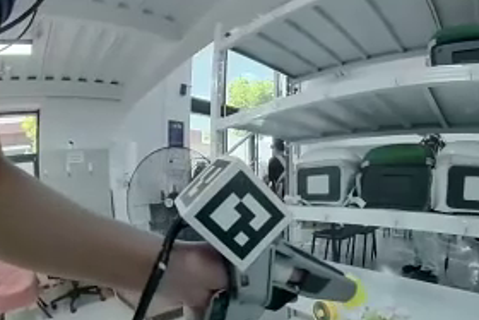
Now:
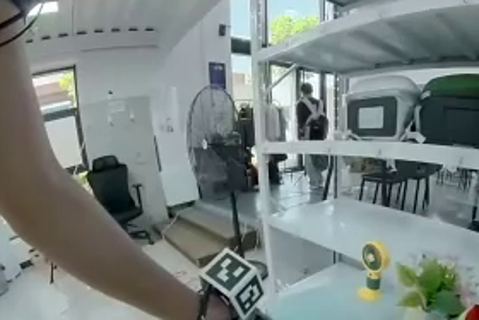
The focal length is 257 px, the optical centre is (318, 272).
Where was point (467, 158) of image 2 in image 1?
[401, 219]
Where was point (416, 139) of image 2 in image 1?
[357, 204]
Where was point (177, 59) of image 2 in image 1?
[138, 114]
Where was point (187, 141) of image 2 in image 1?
[143, 196]
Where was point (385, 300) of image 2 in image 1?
out of view
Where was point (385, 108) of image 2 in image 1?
[330, 176]
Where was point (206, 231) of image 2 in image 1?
hidden
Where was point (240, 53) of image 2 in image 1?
[199, 113]
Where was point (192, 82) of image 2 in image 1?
[151, 139]
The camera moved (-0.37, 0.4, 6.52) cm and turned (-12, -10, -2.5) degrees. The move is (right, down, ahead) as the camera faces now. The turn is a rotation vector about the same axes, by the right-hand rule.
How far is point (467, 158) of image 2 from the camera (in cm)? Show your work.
Same point in image 1: (401, 219)
Lens distortion: too large to triangulate
Depth by eye ≈ 58.1 cm
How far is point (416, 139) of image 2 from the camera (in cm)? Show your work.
Same point in image 1: (357, 204)
Lens distortion: too large to triangulate
Depth by eye ≈ 79.2 cm
